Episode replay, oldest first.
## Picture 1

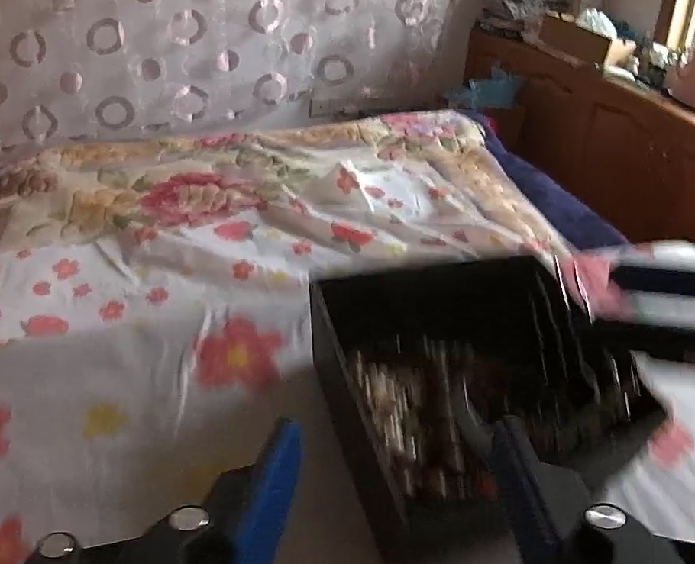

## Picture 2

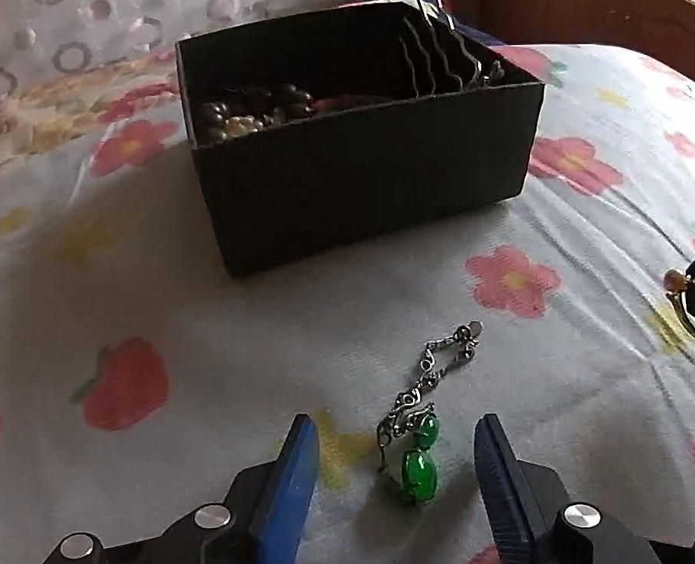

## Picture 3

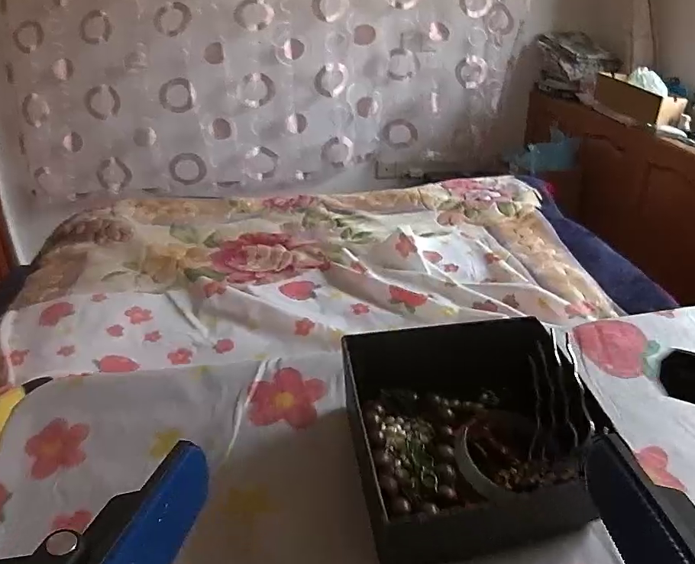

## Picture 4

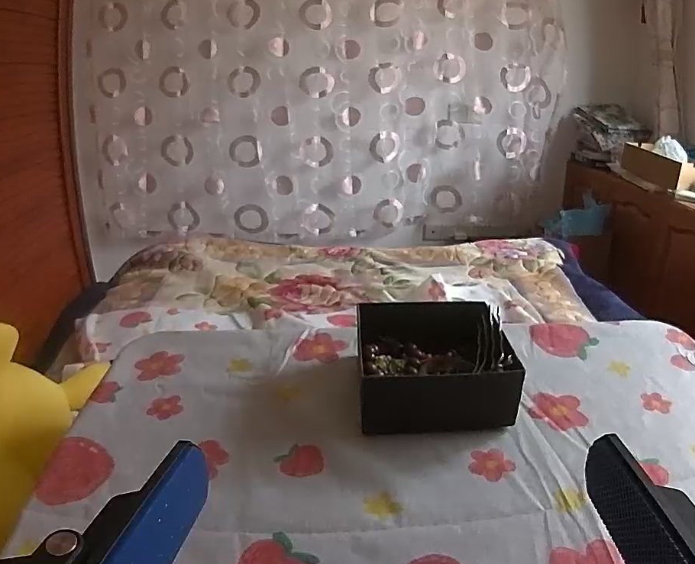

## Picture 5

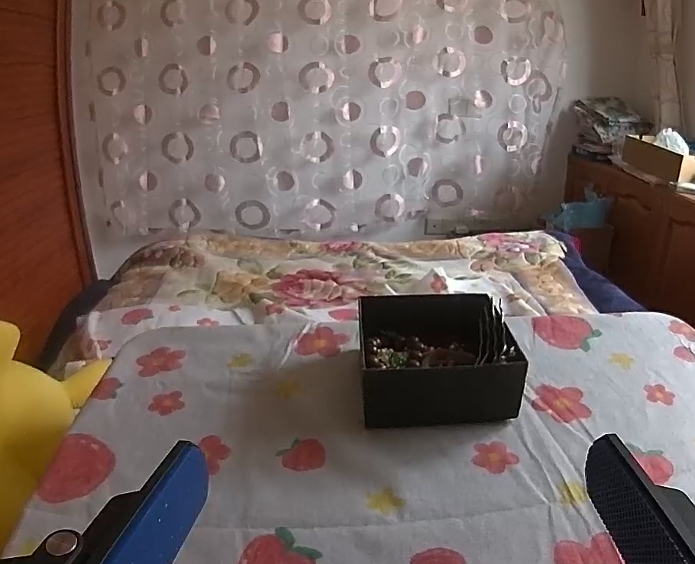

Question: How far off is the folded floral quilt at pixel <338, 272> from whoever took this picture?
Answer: about 1.35 metres

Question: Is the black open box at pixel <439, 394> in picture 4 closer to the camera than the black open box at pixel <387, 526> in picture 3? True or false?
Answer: false

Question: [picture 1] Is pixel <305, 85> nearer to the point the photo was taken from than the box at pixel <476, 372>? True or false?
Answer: false

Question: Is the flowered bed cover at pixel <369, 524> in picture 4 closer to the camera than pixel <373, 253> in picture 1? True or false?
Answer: true

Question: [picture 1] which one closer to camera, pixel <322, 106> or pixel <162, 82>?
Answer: pixel <162, 82>

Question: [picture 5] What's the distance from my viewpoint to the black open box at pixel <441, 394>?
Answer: about 0.34 metres

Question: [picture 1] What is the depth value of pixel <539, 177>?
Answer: about 1.10 metres

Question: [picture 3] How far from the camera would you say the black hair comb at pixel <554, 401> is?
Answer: about 0.25 metres

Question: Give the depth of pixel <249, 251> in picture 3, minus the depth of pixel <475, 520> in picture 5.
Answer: 0.80 metres

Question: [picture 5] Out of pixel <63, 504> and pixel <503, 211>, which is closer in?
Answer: pixel <63, 504>

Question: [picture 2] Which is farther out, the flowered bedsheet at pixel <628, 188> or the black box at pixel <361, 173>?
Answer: the flowered bedsheet

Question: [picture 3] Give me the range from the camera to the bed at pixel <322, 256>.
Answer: about 1.04 metres

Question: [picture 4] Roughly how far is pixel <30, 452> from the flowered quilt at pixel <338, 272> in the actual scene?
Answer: about 1.00 metres

